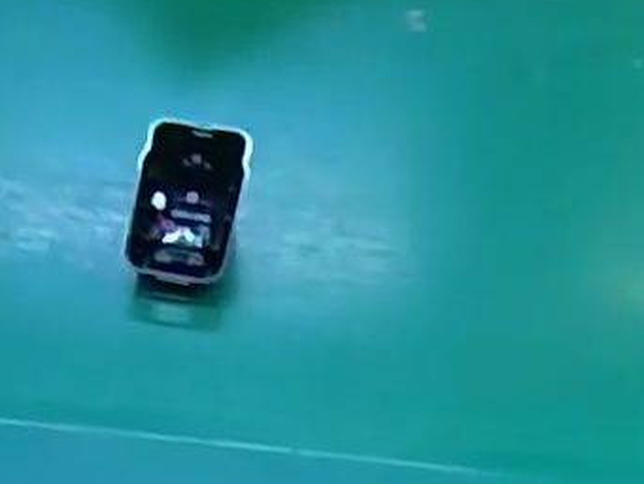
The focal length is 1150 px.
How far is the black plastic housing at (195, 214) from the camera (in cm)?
48.3
